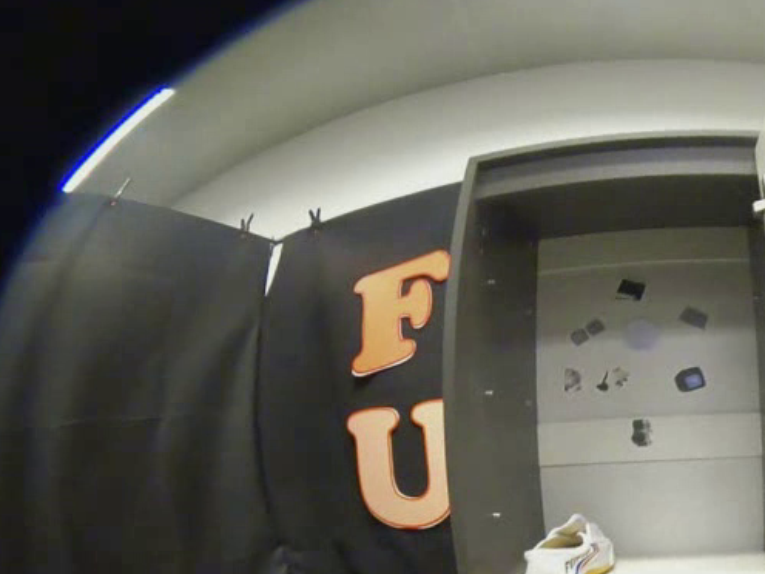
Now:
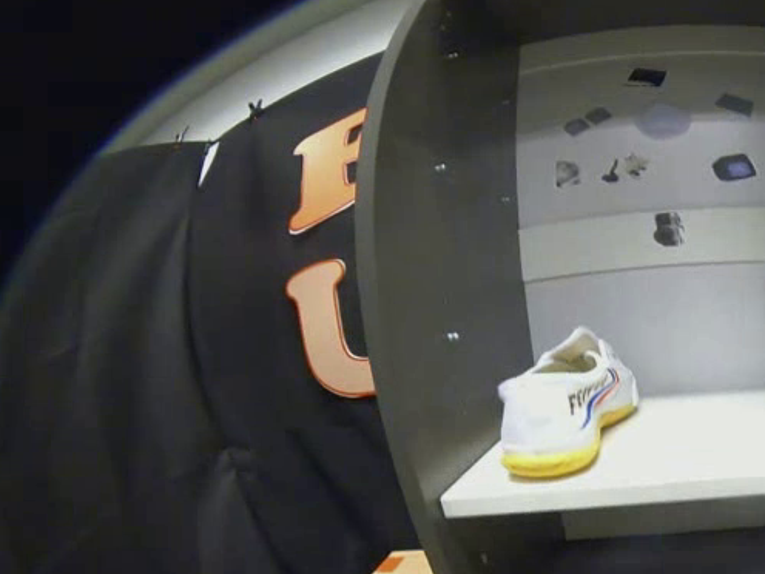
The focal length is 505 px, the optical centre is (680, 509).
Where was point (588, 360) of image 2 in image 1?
[578, 538]
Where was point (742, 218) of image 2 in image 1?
[694, 423]
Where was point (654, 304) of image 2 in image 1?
[629, 491]
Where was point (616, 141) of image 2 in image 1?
[607, 353]
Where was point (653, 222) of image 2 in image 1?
[631, 427]
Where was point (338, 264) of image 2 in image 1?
[392, 413]
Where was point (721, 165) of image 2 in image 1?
[680, 378]
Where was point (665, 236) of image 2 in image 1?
[639, 438]
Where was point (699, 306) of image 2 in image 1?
[661, 490]
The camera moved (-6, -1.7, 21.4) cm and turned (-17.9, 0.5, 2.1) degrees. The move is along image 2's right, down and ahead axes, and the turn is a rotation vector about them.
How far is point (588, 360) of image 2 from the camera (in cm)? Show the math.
Match in image 1: (578, 538)
Lens distortion: too large to triangulate
Estimated depth ≈ 34.8 cm
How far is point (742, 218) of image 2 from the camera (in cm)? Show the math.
Match in image 1: (694, 423)
Lens distortion: too large to triangulate
Estimated depth ≈ 44.6 cm
